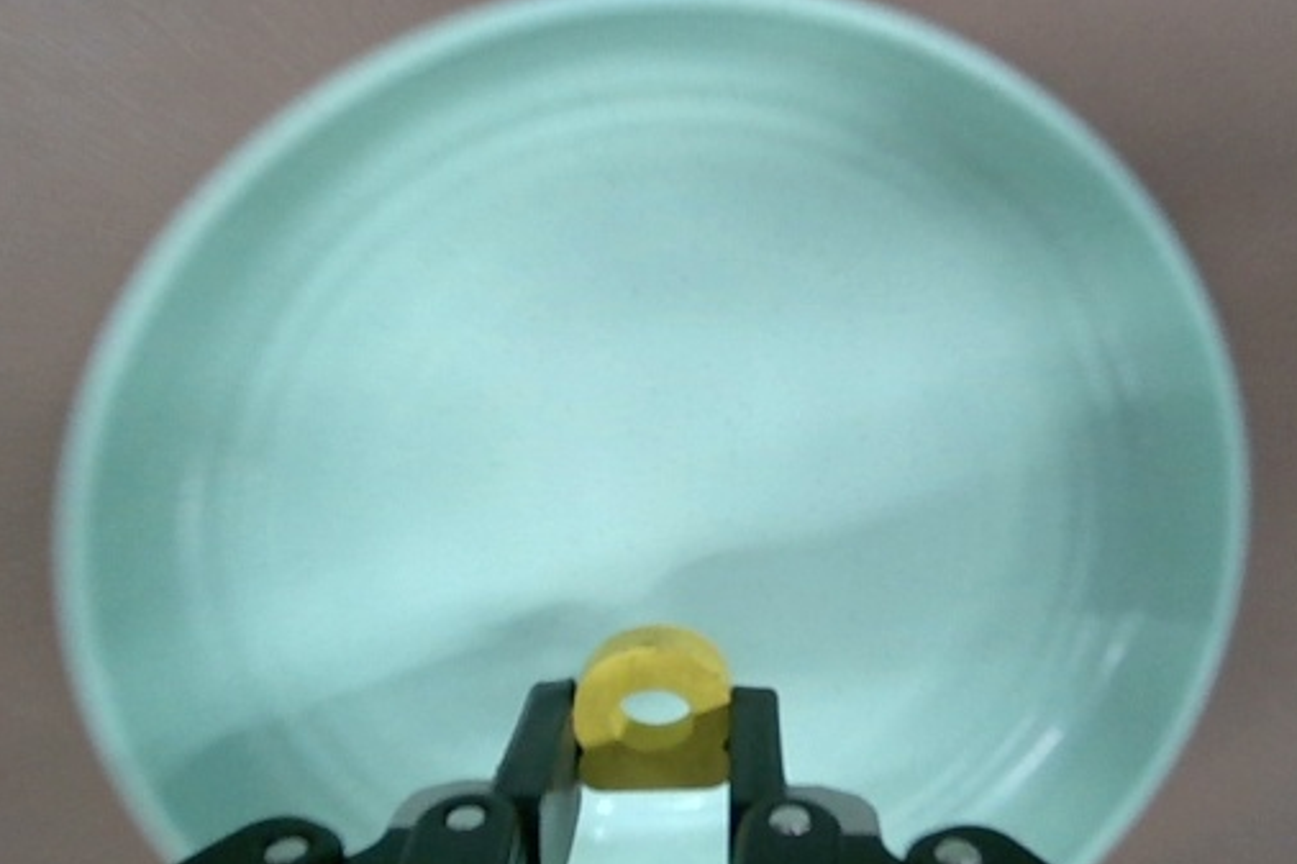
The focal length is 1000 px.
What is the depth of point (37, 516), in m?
0.18
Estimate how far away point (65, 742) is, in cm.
18.9
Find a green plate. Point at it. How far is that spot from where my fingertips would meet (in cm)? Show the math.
Where the fingertips would meet: pixel (658, 749), depth: about 16.4 cm
Green plate: pixel (713, 306), depth: about 17.5 cm
Forward = object depth - fingertip depth = 17.5 - 16.4 = 1.1 cm
Right of the fingertips: about 0.9 cm
Down from the fingertips: about -7.4 cm
Distance = sqrt(forward^2 + right^2 + down^2) = sqrt(1.1^2 + 0.9^2 + (-7.4)^2) = 7.5 cm
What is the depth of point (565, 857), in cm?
14.9
